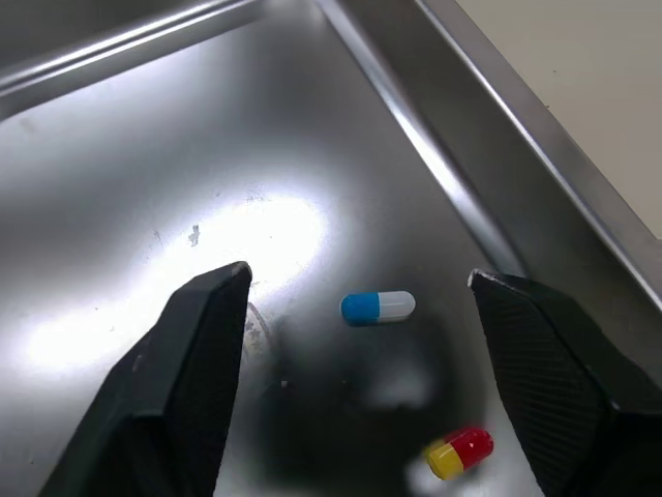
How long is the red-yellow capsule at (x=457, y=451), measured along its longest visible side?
0.7 in
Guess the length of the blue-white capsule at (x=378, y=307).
0.9 in
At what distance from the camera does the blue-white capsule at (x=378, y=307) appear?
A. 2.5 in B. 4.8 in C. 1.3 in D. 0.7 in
B.
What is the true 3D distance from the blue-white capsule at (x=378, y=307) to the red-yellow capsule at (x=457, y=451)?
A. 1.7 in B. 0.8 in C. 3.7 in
A.
